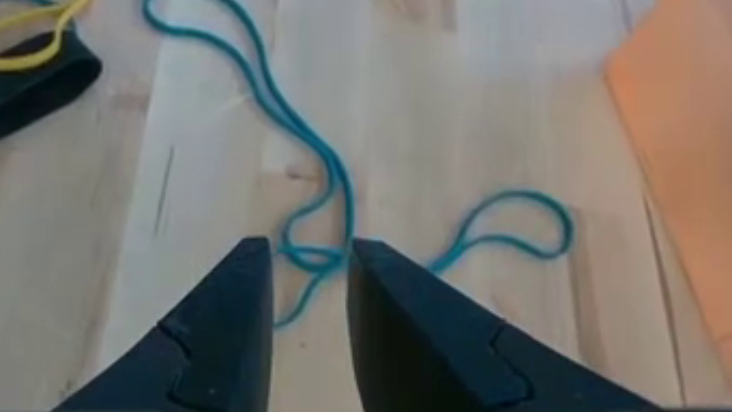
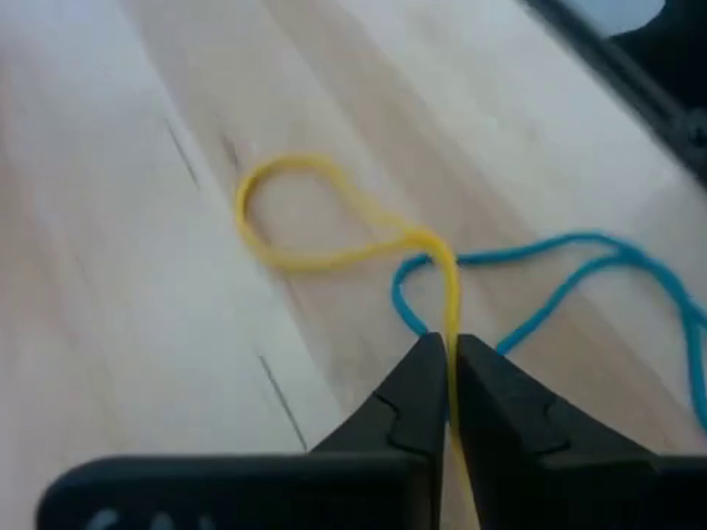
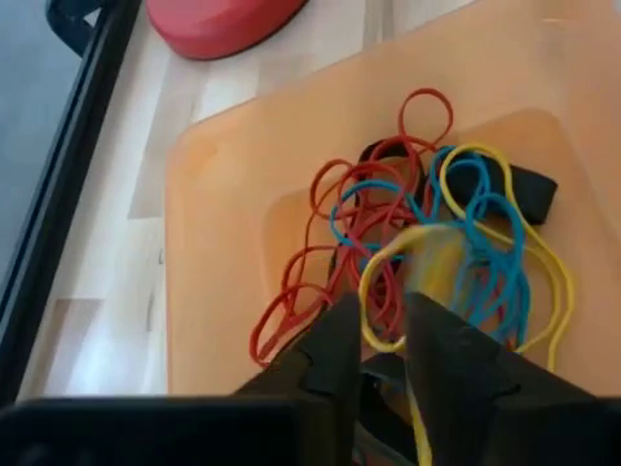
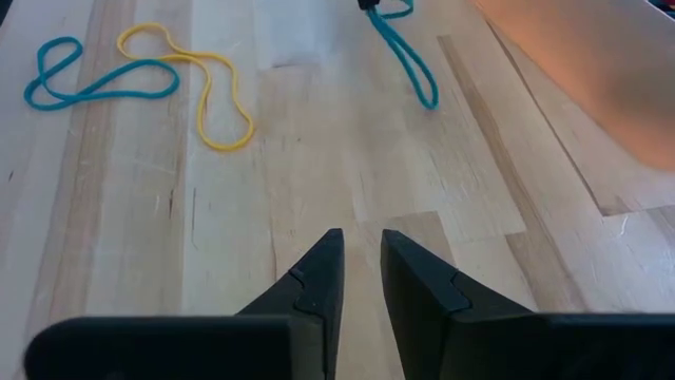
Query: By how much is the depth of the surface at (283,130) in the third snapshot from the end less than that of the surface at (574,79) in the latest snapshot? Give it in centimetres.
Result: 7.5 cm
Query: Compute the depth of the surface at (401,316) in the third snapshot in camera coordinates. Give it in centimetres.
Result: About 16.8 cm
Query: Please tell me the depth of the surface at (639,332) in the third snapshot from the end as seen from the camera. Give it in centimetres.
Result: About 12.5 cm
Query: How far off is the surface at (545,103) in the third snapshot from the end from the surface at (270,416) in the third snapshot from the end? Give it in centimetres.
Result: About 13.5 cm
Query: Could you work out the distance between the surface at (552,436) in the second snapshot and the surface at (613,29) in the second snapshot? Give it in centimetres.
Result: About 18.7 cm
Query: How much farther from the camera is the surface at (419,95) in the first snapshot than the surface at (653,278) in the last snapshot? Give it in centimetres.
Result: 14.2 cm
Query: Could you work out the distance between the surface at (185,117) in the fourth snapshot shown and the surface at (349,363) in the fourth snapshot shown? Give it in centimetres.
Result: About 17.0 cm
